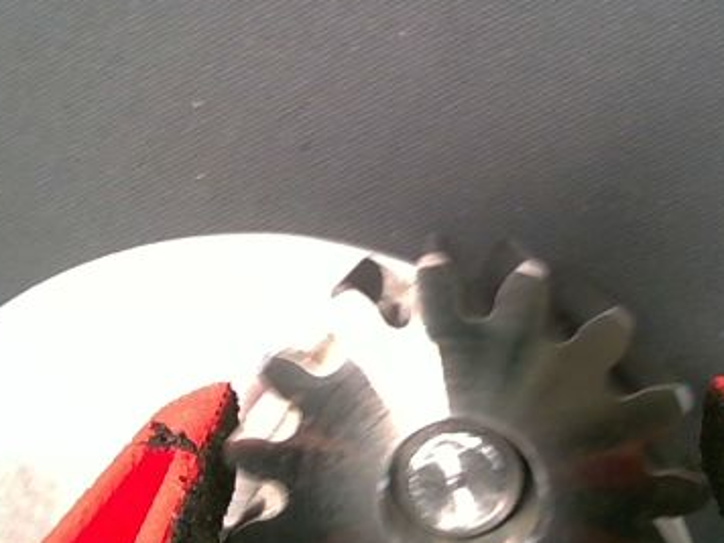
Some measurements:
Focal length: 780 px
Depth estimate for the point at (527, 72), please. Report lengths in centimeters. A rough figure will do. From where the picture was taken, the point at (527, 72) is about 11 cm away.
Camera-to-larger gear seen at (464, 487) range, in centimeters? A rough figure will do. The larger gear seen at (464, 487) is at a depth of 8 cm.
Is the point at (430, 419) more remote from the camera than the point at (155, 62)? No.
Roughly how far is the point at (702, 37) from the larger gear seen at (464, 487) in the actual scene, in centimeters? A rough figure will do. The real-world distance between the point at (702, 37) and the larger gear seen at (464, 487) is approximately 8 cm.
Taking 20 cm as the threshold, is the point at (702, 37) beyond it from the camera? No.
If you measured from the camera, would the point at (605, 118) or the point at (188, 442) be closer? When the point at (605, 118) and the point at (188, 442) are compared by distance to the camera, the closer is the point at (188, 442).
